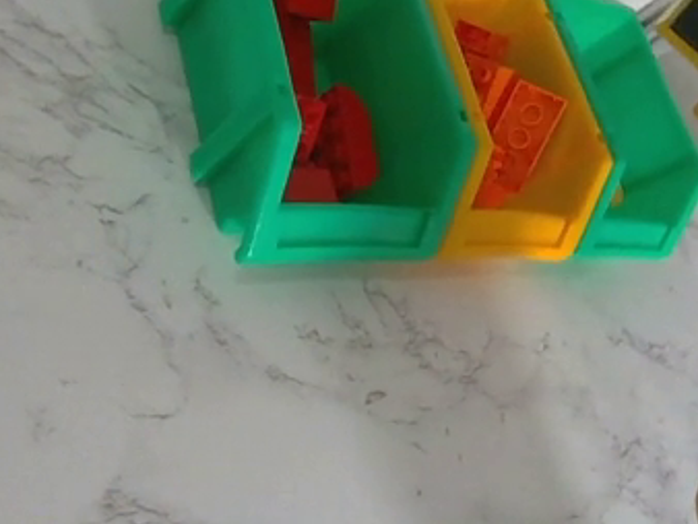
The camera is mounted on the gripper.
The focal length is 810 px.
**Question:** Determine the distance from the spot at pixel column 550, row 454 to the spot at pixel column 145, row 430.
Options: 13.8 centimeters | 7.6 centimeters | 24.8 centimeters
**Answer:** 24.8 centimeters

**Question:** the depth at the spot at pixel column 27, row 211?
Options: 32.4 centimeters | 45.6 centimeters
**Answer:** 32.4 centimeters

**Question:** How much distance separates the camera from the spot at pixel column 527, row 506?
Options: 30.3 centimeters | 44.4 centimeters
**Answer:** 44.4 centimeters

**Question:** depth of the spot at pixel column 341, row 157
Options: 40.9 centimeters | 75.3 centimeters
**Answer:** 40.9 centimeters

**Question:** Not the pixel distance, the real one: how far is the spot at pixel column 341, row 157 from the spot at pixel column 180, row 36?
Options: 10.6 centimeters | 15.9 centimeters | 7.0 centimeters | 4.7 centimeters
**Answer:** 10.6 centimeters

